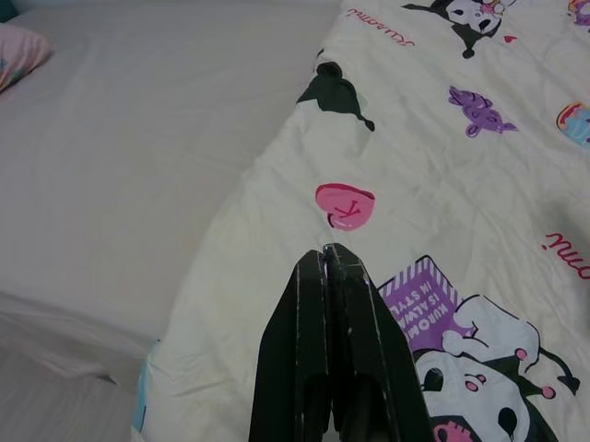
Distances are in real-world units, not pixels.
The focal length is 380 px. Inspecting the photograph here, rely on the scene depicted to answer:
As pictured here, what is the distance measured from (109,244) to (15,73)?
0.637 m

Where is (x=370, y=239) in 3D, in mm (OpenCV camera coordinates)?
(75, 21, 395)

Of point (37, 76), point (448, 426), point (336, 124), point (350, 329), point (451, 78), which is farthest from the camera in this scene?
point (37, 76)

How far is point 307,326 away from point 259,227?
32.6 cm

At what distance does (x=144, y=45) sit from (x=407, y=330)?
820 millimetres

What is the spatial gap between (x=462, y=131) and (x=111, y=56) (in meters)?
0.748

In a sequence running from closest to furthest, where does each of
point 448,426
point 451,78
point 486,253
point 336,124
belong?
point 448,426
point 486,253
point 336,124
point 451,78

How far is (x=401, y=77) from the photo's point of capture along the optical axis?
0.567 meters

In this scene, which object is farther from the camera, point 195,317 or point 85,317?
point 85,317

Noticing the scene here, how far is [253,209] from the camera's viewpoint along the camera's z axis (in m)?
0.408

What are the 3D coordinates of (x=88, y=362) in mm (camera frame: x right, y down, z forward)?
(-276, 188, 493)

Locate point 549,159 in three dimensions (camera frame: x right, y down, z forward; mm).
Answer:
(323, -77, 483)

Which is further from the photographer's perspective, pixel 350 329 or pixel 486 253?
pixel 486 253

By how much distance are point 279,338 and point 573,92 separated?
665mm

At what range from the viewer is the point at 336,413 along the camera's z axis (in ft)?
0.231

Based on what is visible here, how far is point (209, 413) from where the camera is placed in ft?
1.060

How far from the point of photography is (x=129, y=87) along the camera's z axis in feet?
2.462

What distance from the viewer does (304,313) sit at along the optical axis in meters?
0.075

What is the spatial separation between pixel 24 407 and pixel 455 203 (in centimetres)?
95.0

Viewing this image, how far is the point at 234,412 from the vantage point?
0.322 meters

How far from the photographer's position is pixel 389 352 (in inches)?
2.68

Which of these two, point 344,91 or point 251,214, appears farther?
point 344,91

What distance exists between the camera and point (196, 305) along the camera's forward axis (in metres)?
0.354
